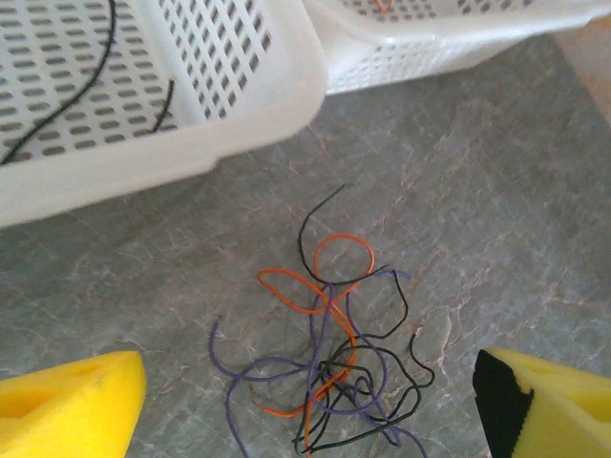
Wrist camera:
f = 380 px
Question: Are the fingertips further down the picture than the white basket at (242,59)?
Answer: yes

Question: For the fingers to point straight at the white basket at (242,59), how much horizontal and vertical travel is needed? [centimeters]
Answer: left: 3.2; up: 6.7

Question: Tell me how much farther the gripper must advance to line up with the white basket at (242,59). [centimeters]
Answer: 13.5

